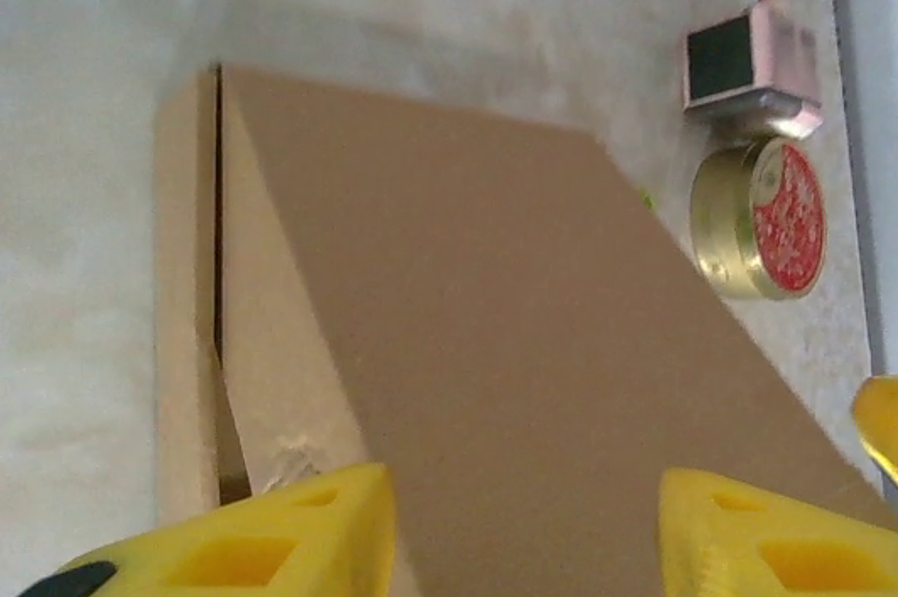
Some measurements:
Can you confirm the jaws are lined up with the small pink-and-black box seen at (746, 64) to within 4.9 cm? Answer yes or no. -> No.
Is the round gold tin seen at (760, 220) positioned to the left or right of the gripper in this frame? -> Right.
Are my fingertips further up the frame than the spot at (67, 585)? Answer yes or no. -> Yes.
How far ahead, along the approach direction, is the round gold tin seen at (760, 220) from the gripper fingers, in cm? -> 27.6 cm.
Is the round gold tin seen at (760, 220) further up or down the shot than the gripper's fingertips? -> Up.
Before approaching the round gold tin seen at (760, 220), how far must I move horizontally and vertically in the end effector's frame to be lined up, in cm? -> Right: 13.2 cm and down: 7.3 cm.
